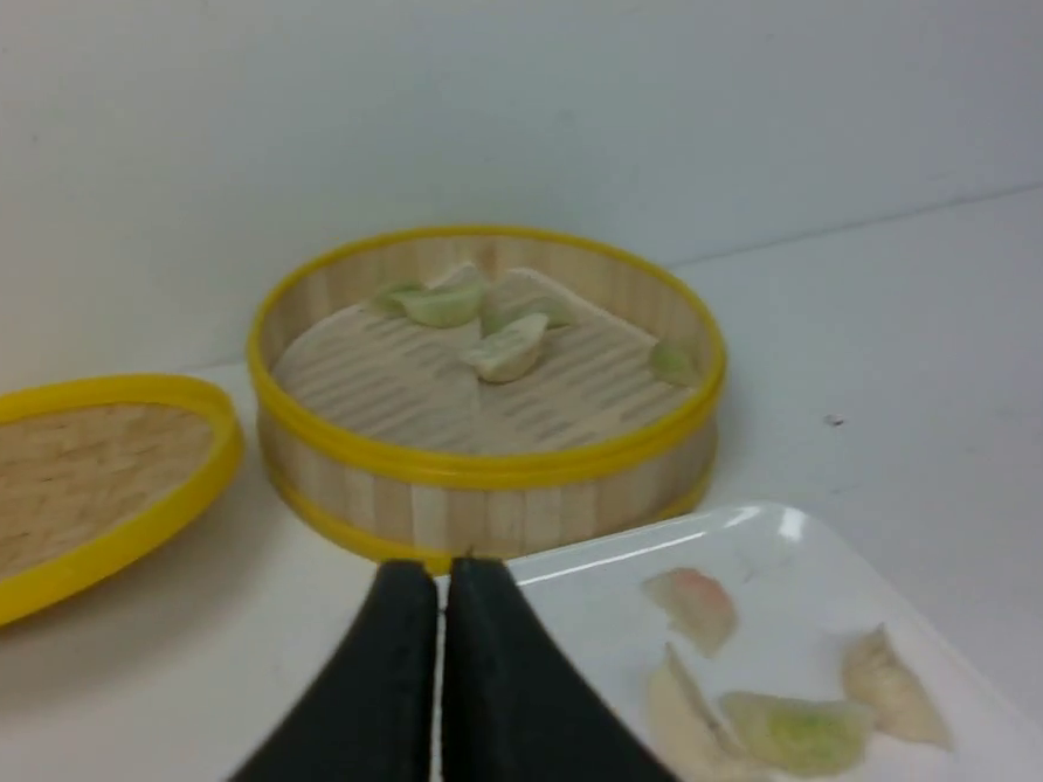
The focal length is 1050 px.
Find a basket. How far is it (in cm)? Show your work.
Location: (484, 500)
Endpoints: (258, 406), (726, 376)
Apparent size = √((726 − 258)² + (406 − 376)²) = 469 px
Actual size ≈ 23.4 cm
Distance from the camera = focal length × actual size / apparent size = 1050 × 23.4 / 469 = 52.4 cm
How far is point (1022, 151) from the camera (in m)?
0.877
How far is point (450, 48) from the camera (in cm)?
62.9
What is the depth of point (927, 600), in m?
0.488
